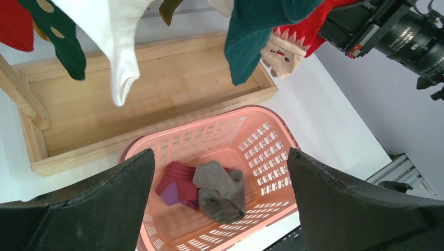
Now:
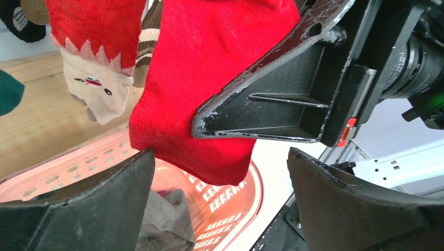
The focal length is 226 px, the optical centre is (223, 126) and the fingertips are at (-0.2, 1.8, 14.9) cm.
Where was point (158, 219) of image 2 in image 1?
[222, 188]
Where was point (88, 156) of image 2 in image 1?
[187, 131]
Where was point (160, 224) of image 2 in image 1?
[222, 192]
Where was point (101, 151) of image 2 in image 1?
[196, 129]
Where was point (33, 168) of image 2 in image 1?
[157, 132]
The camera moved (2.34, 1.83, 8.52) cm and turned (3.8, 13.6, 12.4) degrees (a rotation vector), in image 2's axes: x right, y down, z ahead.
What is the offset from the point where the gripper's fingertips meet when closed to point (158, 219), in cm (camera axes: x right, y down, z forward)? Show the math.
Same point in image 1: (222, 188)
Lens distortion: small
With the camera's turn undone = (222, 188) rotated by (-3.8, -13.6, -12.4) degrees = (183, 211)
Disparity in x = 183 - 158 = 25 px
Pixels from centre = 183 - 223 = -40 px
Depth = (focal length * move right - pixels from centre * move ahead) / disparity = (226 * 2.34 - (-40) * 8.52) / 25 = (528.84 - (-340.8)) / 25 = 869.64 / 25 = 34.8 cm
Right of the camera ≈ -10.1 cm
Down from the camera ≈ 14.5 cm
Offset = (right, down, depth) - fingertips = (-10.1, 14.5, 34.8) - (-0.2, 1.8, 14.9) = (-9.9, 12.7, 19.9) cm
Between the fingers? no
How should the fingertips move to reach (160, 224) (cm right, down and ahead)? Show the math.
Same point in image 1: (222, 192)
Lens distortion: small
With the camera's turn undone = (222, 192) rotated by (-3.8, -13.6, -12.4) degrees = (184, 215)
Disparity in x = 184 - 160 = 24 px
Pixels from centre = 184 - 223 = -39 px
Depth = (focal length * move right - pixels from centre * move ahead) / disparity = (226 * 2.34 - (-39) * 8.52) / 24 = (528.84 - (-332.28)) / 24 = 861.12 / 24 = 35.9 cm
Right of the camera ≈ -10.1 cm
Down from the camera ≈ 15.8 cm
Offset = (right, down, depth) - fingertips = (-10.1, 15.8, 35.9) - (-0.2, 1.8, 14.9) = (-9.9, 14.0, 21.0) cm
Between the fingers? no
